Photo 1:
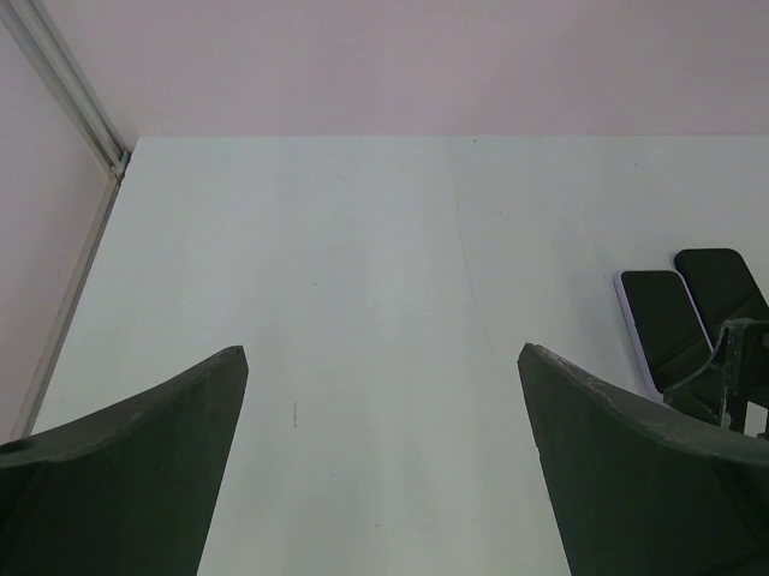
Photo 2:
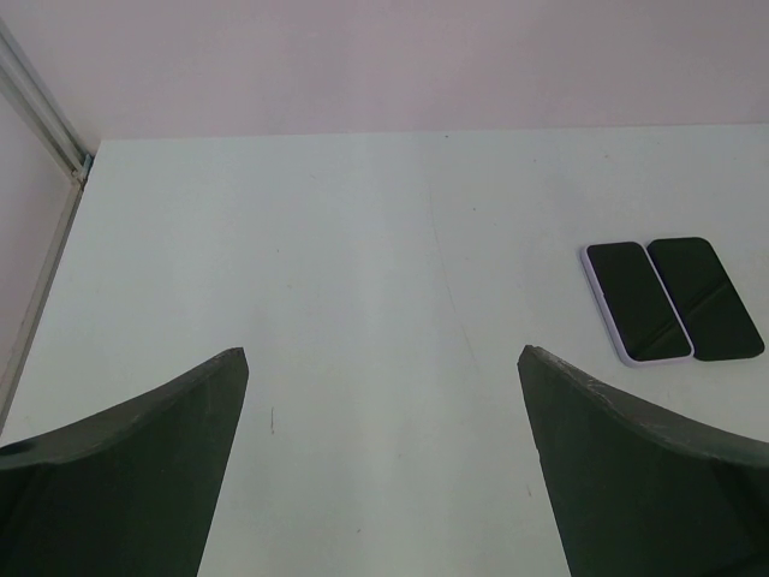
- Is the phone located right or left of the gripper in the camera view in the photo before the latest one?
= right
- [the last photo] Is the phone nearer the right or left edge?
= right
